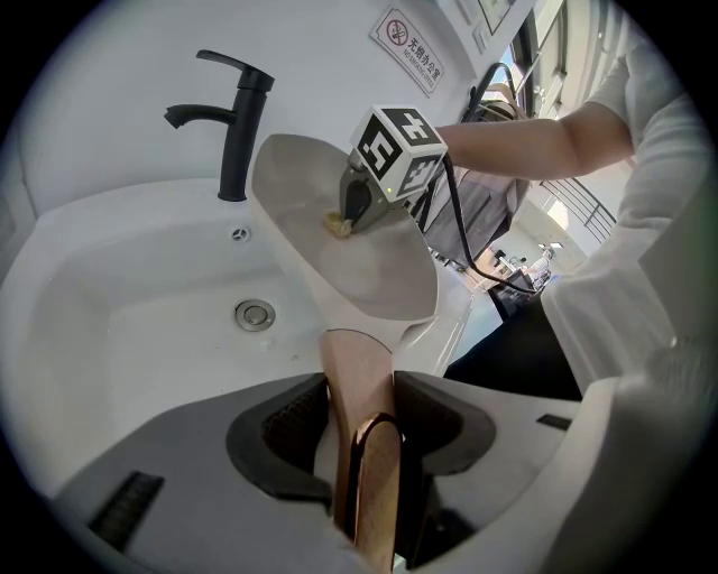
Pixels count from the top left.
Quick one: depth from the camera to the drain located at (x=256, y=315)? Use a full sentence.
Relative to the camera, the drain located at (x=256, y=315) sits at a depth of 8.8 inches.

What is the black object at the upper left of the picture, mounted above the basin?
It is a black faucet with a lever handle.

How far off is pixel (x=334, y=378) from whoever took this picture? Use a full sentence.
The camera sees pixel (x=334, y=378) at a depth of 3.5 inches.

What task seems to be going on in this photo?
cleaning a pan

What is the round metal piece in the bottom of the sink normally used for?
draining water

